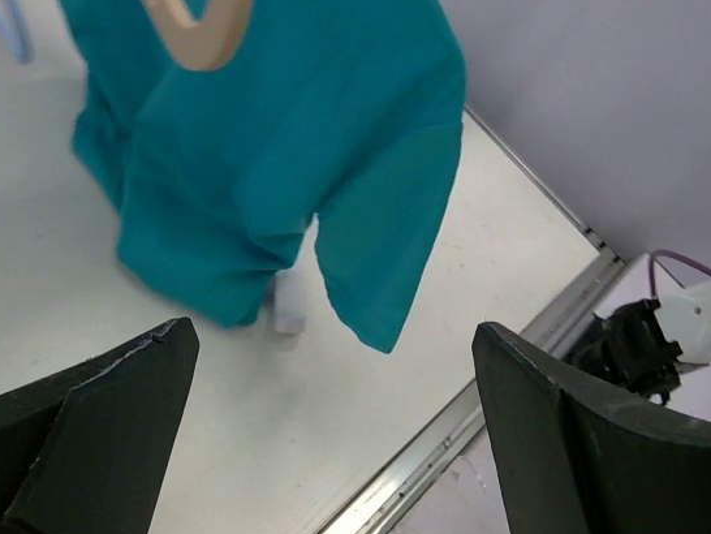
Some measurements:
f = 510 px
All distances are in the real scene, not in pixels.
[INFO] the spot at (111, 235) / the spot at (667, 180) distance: 709 mm
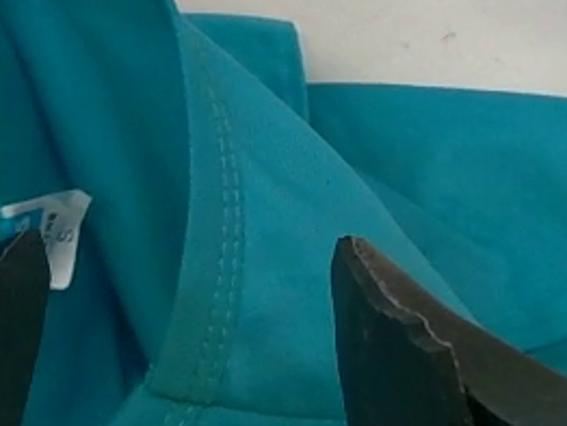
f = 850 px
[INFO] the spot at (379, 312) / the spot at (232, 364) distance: 68 mm
